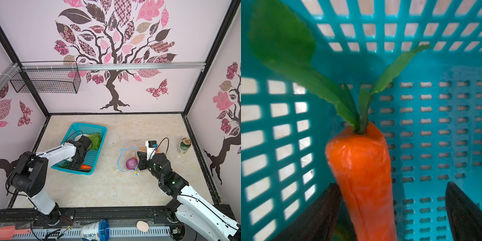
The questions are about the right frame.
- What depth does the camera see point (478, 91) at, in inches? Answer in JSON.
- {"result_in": 3.5}
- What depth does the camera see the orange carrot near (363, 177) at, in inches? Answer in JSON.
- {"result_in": 2.9}
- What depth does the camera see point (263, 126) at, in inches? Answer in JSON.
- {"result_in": 2.9}
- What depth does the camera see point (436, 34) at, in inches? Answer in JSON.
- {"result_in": 2.6}
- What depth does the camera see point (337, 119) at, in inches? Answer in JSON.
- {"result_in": 4.3}
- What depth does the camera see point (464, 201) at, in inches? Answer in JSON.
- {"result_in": 2.5}
